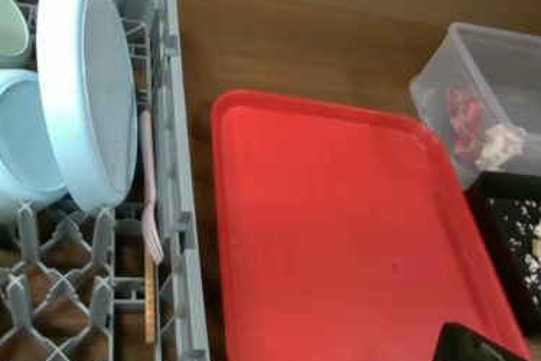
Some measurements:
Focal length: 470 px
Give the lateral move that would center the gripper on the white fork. Left by 50 millimetres
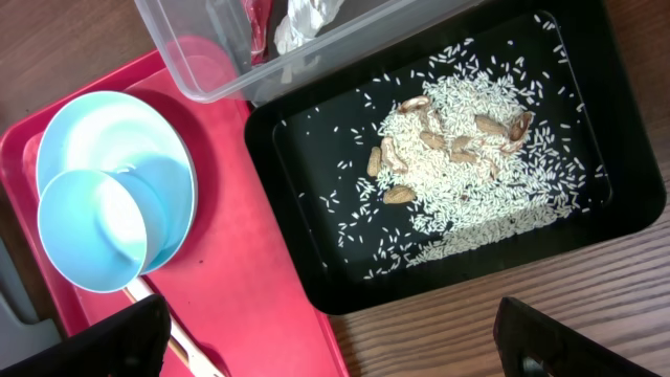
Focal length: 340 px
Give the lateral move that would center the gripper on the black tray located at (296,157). Left by 34 millimetres
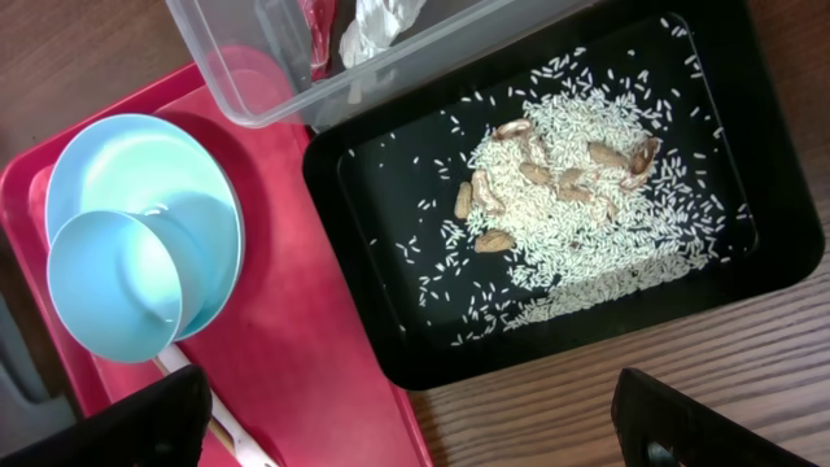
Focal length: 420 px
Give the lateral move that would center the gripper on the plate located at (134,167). Left by 230 millimetres
